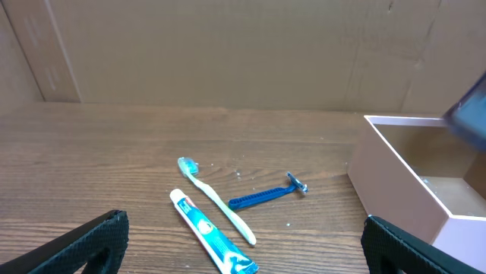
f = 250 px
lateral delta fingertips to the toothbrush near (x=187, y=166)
left: 87 millimetres
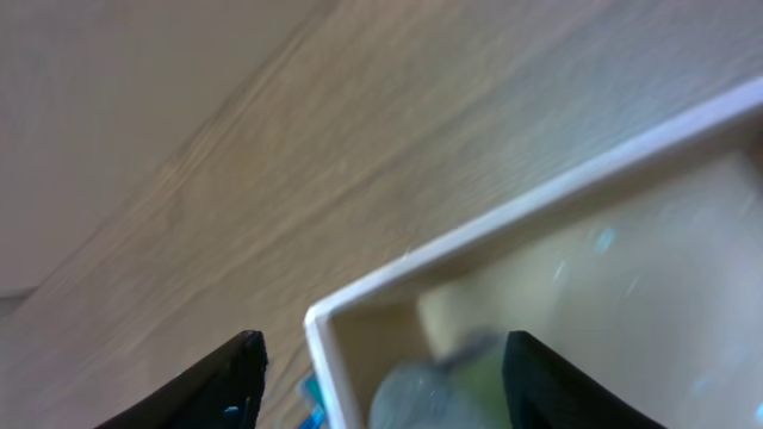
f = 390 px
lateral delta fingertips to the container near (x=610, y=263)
right: 120 millimetres
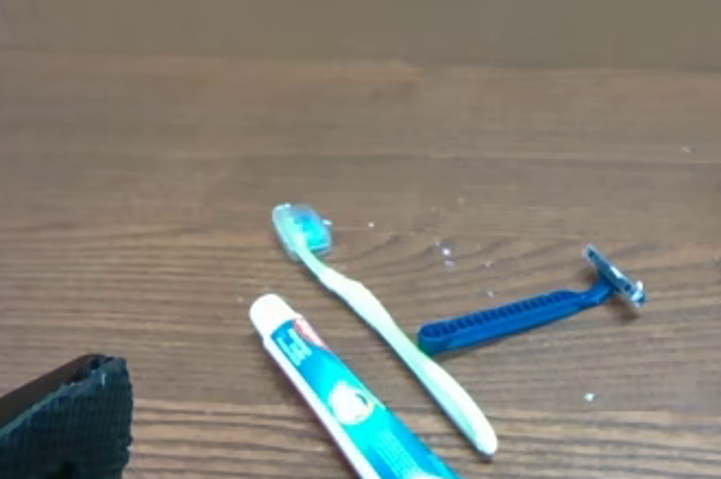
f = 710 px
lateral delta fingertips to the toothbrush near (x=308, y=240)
left: 83 millimetres
